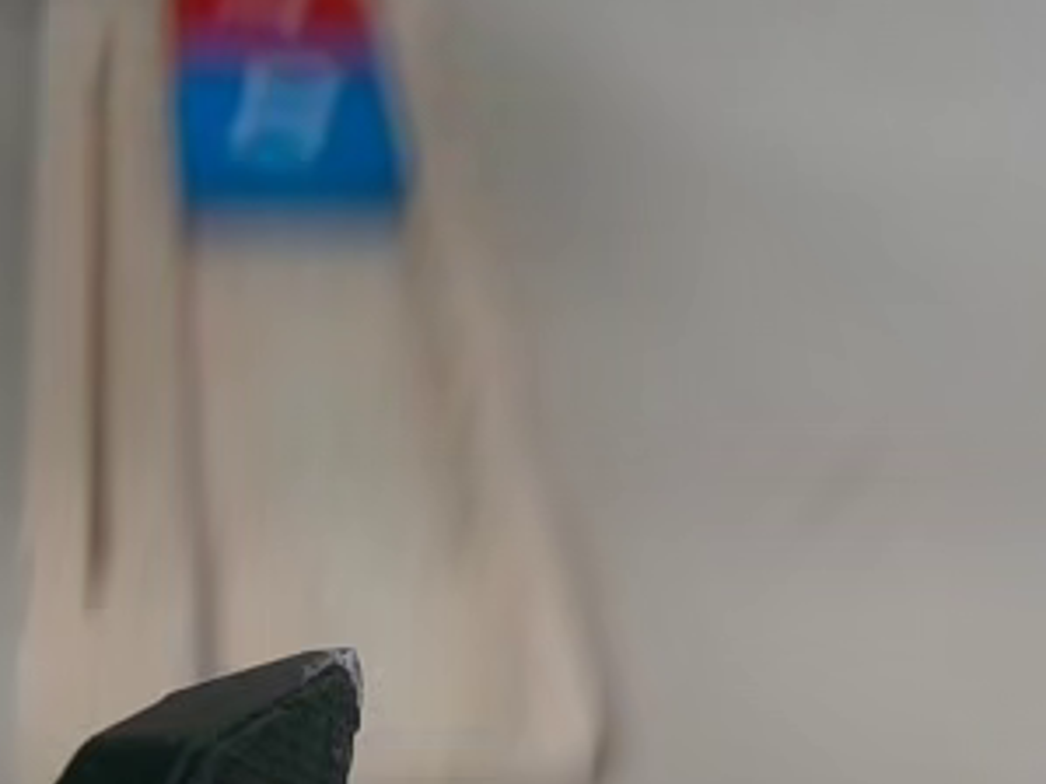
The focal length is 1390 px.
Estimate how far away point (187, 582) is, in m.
0.154
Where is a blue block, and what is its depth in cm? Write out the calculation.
Location: (281, 131)
Edges: (176, 134), (400, 134)
Size in pixels = 400 - 176 = 224 px
True size ≈ 3.2 cm
Depth = focal length * true size / size in pixels = 1390 * 3.2 / 224 = 19.9 cm
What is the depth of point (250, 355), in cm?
17.6
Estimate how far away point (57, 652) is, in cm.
14.5
